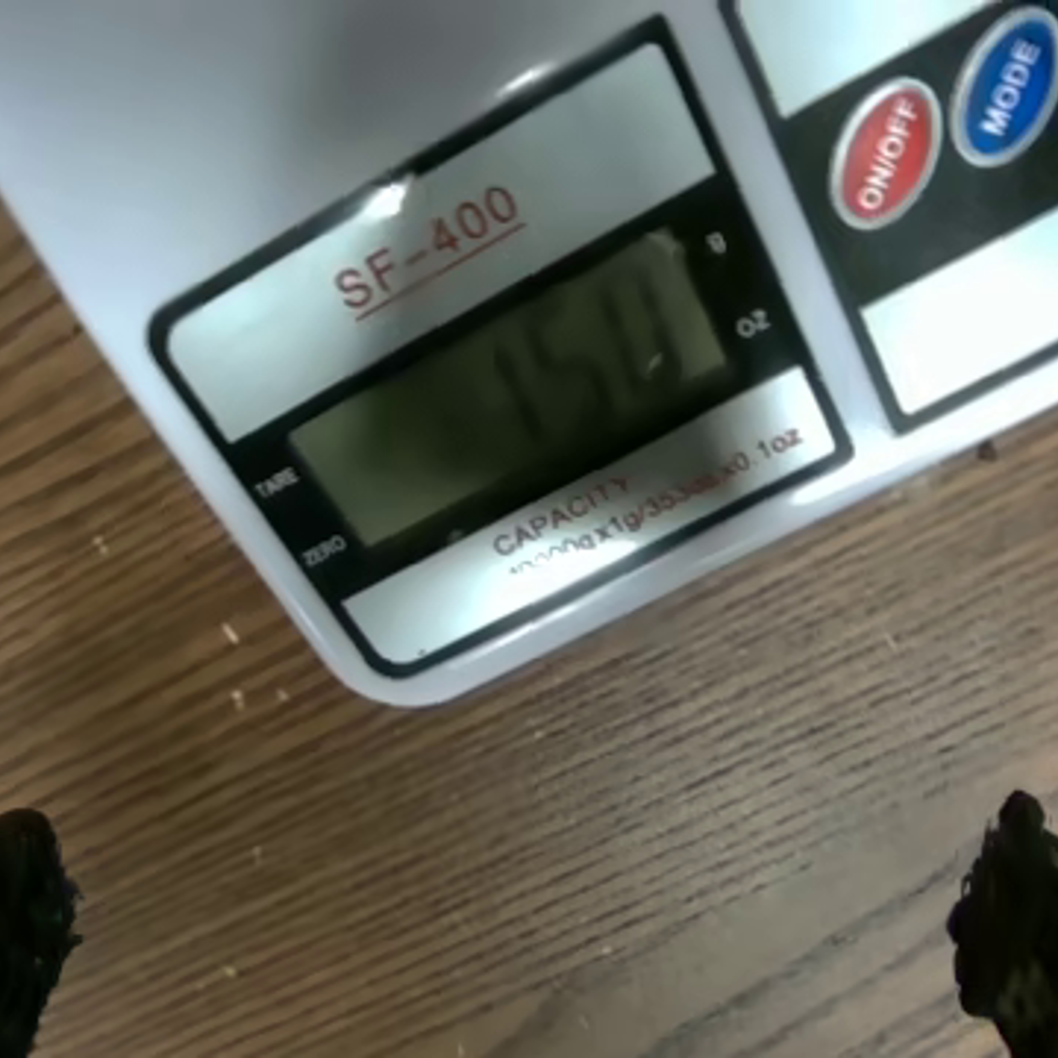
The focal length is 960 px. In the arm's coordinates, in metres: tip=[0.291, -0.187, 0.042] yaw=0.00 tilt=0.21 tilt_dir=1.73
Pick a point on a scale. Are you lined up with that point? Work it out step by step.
Scale: at (471, 119)
Where the gripper would land: (542, 672)
Gap right in the image: about -0.008 m
Gap up in the image: about 0.074 m
Image right, in the arm's axes = (cos(yaw), sin(yaw)) = (cos(0.00), sin(0.00)) = (1.000, 0.000)
Image up, in the arm's axes = (-sin(yaw), cos(yaw)) = (0.000, 1.000)
Move = gap right * image right + gap up * image up = -0.008 * (1.000, 0.000) + 0.074 * (0.000, 1.000) = (-0.008, 0.074) m
Target = tip + move = (0.291, -0.187) + (-0.008, 0.074) = (0.283, -0.113) m
Length of the move = sqrt((-0.008)^2 + 0.074^2) = 0.074 m
Lined up (within 0.02 m)? 0.074 >= 0.02, so no
